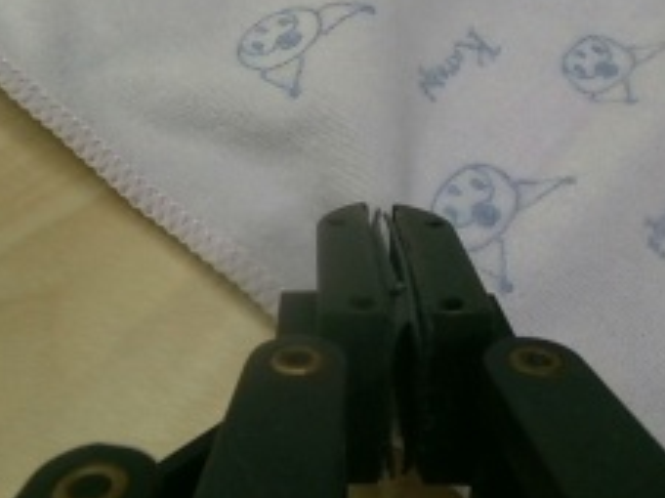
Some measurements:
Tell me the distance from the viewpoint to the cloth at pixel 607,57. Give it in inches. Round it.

6 inches

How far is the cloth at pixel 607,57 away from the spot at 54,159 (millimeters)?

134 millimeters

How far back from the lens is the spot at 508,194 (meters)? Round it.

0.12 meters

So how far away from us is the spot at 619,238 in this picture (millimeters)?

122 millimeters

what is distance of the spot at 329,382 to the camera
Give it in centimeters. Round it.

7 centimeters

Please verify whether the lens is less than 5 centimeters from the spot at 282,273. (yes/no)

no

